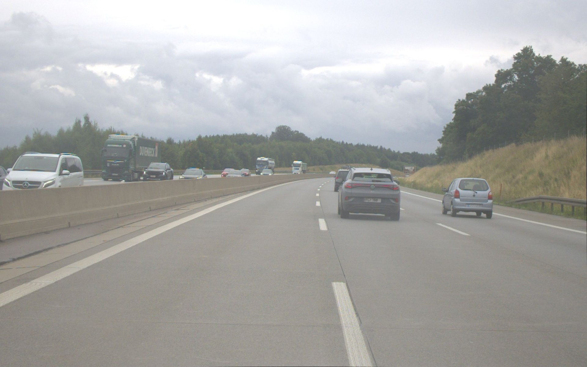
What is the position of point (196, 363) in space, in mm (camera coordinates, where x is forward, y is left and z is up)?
(8115, 737, -1411)

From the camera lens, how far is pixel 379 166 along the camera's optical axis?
3081cm

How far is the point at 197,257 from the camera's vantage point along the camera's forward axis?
17098 mm

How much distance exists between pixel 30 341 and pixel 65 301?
102 inches

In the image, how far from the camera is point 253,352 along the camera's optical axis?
28.3 feet

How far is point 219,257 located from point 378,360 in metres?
8.99

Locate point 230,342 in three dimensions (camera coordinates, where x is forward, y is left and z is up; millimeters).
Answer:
(9039, 530, -1397)

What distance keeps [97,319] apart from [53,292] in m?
2.23

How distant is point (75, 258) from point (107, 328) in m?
7.01

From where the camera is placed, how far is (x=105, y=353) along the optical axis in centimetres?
852

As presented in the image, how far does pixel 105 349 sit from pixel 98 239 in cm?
1249

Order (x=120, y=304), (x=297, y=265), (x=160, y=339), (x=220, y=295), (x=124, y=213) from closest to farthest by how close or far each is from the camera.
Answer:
1. (x=160, y=339)
2. (x=120, y=304)
3. (x=220, y=295)
4. (x=297, y=265)
5. (x=124, y=213)

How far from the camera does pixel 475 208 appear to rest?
3630 cm

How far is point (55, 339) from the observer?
9.08 meters

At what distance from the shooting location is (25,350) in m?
8.54

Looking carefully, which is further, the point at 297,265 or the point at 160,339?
the point at 297,265

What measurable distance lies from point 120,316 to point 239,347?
208cm

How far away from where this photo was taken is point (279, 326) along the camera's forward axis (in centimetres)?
1002

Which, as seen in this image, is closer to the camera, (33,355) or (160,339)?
(33,355)

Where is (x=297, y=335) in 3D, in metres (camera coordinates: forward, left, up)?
(9.54, -0.05, -1.41)

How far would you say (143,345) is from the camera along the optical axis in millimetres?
8869

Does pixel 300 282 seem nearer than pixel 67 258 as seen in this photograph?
Yes

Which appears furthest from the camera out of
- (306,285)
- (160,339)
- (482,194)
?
(482,194)
